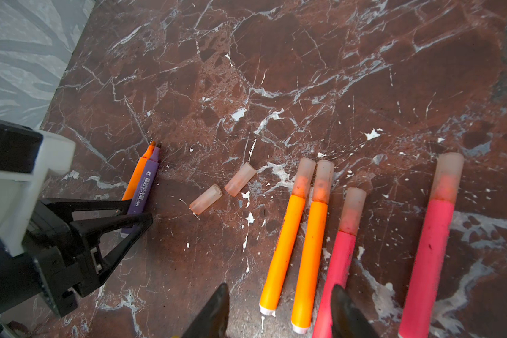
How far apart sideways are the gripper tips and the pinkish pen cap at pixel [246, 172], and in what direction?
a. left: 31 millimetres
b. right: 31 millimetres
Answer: a
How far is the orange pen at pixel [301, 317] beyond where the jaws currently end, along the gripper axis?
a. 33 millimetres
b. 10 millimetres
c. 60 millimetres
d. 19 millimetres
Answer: a
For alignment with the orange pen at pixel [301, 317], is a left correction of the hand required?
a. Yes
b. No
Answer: b
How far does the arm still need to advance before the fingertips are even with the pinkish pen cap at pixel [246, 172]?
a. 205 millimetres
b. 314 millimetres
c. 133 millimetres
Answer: c
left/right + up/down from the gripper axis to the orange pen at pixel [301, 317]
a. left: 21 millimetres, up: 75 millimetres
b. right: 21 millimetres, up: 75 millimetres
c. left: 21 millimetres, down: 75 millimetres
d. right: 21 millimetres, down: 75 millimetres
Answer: d
